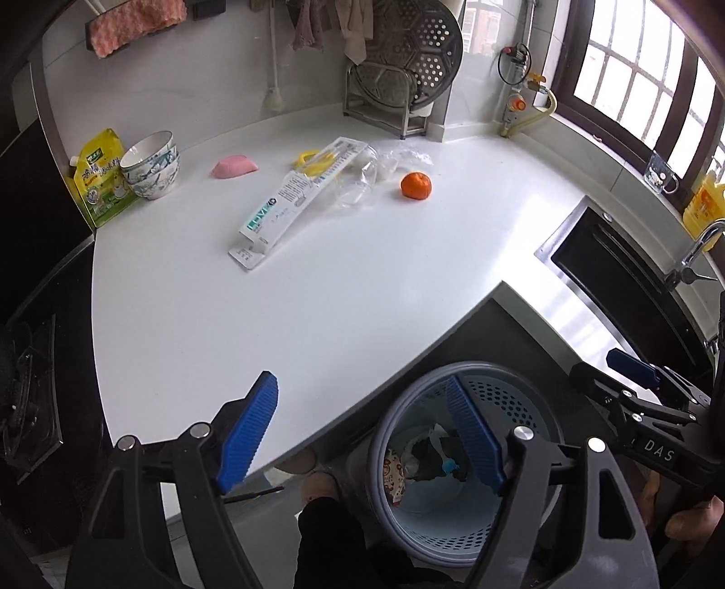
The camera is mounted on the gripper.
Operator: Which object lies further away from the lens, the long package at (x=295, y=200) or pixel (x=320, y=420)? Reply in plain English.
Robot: The long package at (x=295, y=200) is the farther one.
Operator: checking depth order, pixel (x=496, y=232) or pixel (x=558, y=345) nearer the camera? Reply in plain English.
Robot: It's pixel (x=558, y=345).
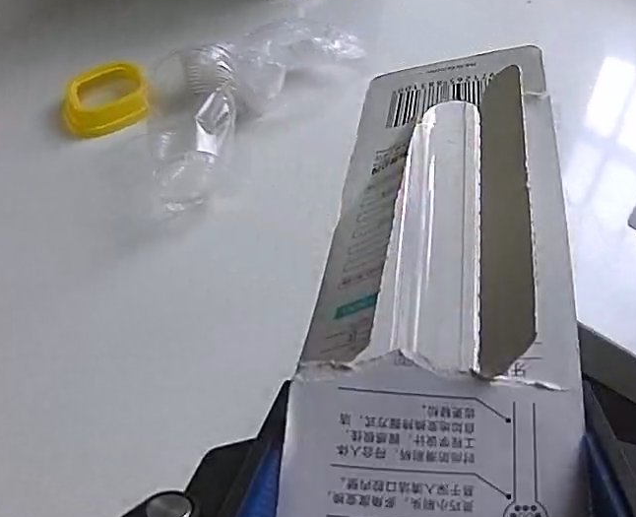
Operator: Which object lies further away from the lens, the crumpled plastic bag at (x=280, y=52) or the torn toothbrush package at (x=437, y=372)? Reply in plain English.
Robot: The crumpled plastic bag is the farther one.
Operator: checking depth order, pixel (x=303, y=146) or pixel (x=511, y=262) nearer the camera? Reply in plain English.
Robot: It's pixel (x=511, y=262).
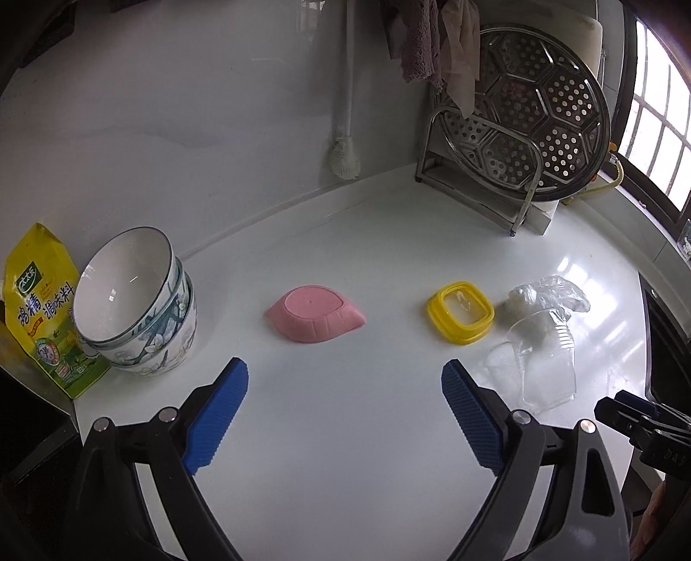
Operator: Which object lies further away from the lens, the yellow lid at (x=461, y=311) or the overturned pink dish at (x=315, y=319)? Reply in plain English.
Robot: The yellow lid is the farther one.
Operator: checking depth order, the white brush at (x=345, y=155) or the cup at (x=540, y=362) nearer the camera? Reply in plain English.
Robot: It's the cup.
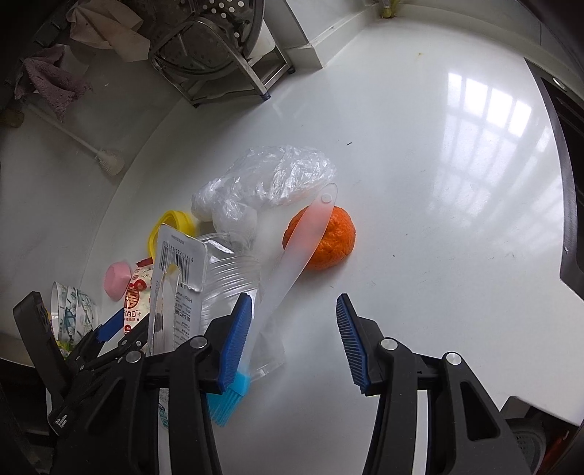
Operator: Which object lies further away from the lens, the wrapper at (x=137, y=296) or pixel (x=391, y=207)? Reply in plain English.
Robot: The wrapper at (x=137, y=296) is the farther one.
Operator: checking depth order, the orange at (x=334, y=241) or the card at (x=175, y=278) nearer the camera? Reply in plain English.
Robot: It's the card.
